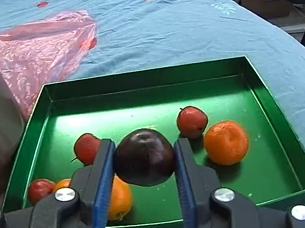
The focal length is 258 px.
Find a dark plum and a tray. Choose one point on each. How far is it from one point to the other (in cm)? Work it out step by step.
Dark plum: pixel (145, 156), depth ≈ 10.2 cm
Tray: pixel (263, 129), depth ≈ 27.6 cm
Offset across the image ≈ 14.3 cm
Depth offset = 27.6 − 10.2 = 17.4 cm
Distance = √(offset across the image² + depth offset²) = √(14.3² + 17.4²) = 22.5 cm
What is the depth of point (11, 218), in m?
0.067
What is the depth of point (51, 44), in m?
0.505
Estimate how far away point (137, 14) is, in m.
0.610
